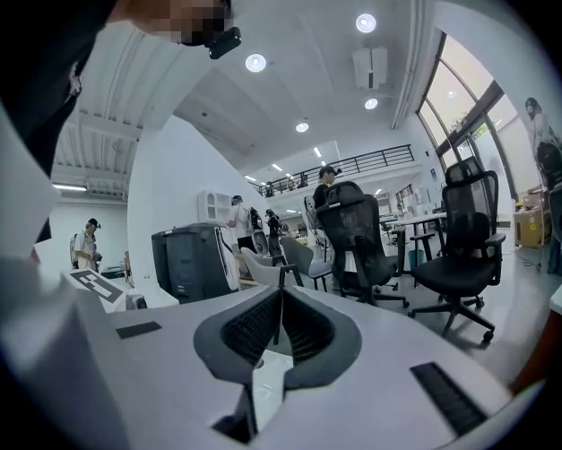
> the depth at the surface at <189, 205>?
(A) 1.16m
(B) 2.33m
B
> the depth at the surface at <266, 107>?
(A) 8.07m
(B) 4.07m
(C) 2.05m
B
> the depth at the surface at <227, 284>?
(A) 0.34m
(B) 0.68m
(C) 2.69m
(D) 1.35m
D
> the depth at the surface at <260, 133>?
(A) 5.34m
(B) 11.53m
A
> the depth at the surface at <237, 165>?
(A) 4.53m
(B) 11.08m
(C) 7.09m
C
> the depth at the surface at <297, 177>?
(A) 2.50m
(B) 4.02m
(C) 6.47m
C
